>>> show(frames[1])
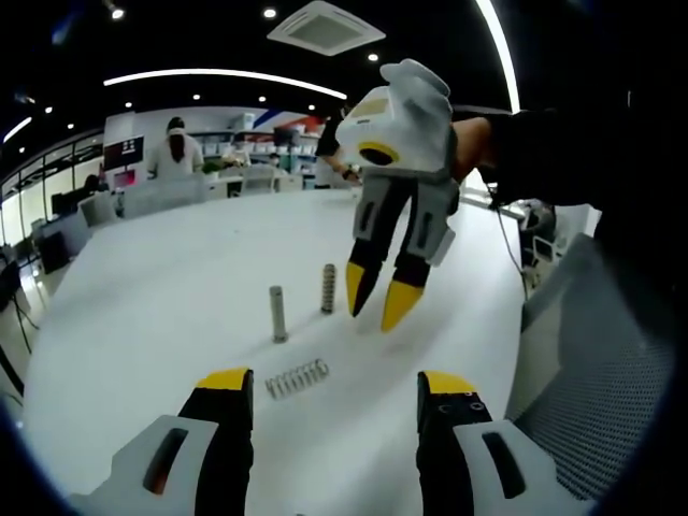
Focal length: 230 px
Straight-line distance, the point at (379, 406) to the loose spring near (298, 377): 72 millimetres.
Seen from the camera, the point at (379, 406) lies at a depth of 153 millimetres.
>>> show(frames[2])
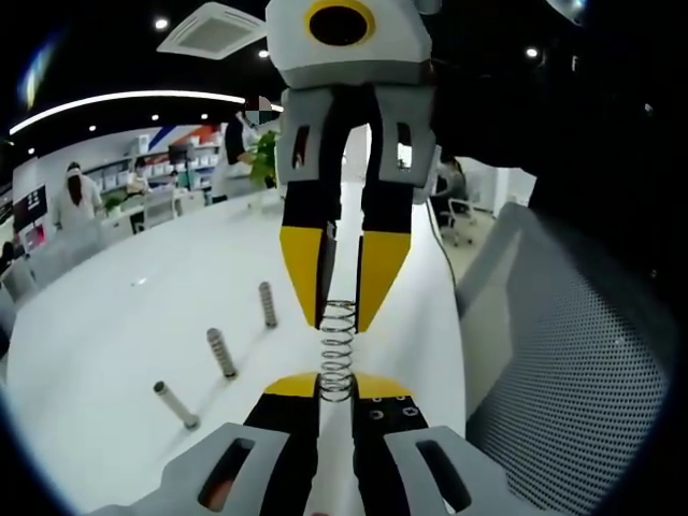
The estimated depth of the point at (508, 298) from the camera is 223 millimetres.
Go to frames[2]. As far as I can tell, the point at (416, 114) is 90 millimetres from the camera.
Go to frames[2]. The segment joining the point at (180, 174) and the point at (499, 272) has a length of 4302 millimetres.
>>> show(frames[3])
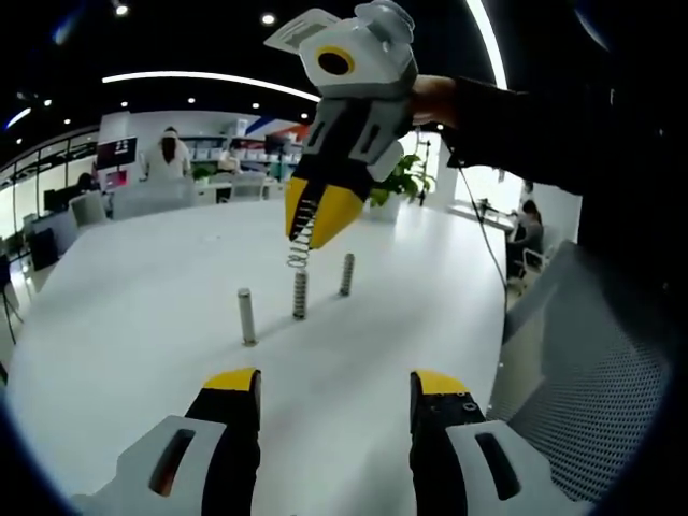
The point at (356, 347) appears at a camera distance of 223 millimetres.
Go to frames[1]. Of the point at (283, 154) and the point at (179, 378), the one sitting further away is the point at (283, 154).
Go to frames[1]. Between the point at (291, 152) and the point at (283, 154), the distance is 146 millimetres.
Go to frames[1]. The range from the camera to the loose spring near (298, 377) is 175 millimetres.
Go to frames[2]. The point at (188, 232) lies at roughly 679 millimetres from the camera.
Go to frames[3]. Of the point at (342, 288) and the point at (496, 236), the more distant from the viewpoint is the point at (496, 236).
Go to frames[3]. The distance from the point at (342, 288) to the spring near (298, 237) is 160 millimetres.
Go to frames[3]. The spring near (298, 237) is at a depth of 170 millimetres.
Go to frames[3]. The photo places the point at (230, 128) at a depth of 3613 millimetres.
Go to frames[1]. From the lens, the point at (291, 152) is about 3705 millimetres away.
